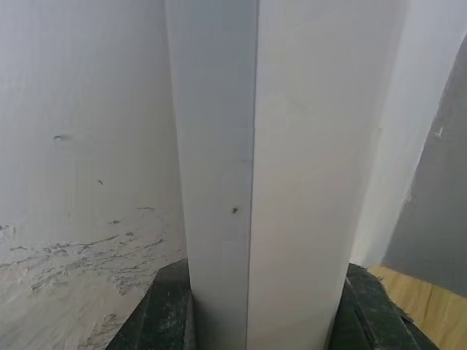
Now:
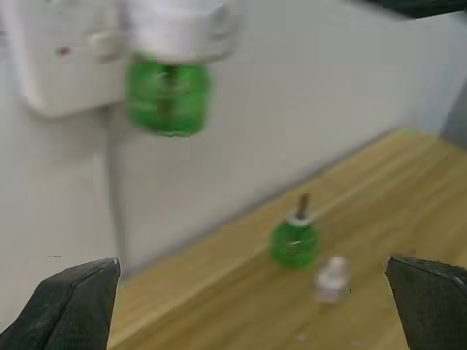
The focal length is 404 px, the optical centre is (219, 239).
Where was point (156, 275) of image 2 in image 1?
out of view
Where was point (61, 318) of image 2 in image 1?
on the gripper
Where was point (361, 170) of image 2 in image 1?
hidden
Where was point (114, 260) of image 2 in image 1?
moved
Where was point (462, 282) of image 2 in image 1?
on the gripper
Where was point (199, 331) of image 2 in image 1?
out of view
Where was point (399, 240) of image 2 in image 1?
out of view
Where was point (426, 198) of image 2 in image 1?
out of view
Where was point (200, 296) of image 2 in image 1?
out of view
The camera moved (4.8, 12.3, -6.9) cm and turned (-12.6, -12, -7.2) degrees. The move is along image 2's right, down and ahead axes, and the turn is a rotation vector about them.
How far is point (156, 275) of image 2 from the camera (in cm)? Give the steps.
Same point in image 1: out of view, so can't triangulate
Depth ~ 37.5 cm
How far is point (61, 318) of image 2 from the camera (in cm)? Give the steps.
Same point in image 1: it moves with the camera, so can't triangulate
Depth ~ 6.8 cm
